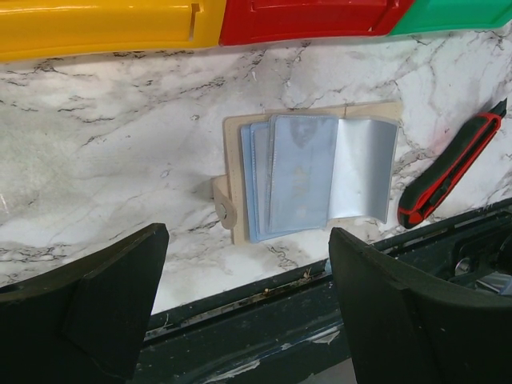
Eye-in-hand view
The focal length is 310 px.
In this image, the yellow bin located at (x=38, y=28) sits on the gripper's left.
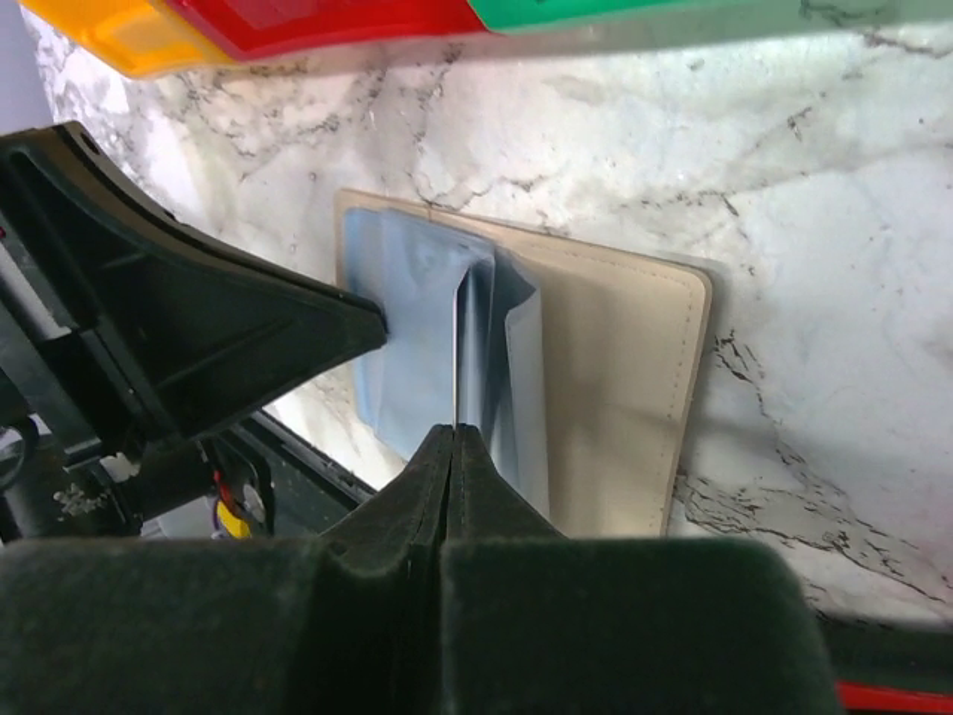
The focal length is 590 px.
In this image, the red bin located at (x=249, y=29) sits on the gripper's left.
